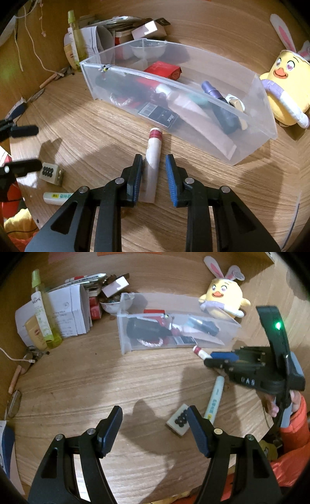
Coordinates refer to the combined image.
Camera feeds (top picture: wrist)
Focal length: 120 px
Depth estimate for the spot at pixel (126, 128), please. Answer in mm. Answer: 159 millimeters
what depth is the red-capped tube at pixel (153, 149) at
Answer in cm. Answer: 12.3 centimeters
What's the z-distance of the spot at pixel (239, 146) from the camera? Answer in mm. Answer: 94 millimeters
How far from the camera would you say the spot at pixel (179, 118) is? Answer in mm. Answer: 120 millimeters
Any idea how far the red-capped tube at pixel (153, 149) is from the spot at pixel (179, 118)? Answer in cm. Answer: 4.2 centimeters
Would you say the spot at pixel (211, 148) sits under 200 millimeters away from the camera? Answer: Yes
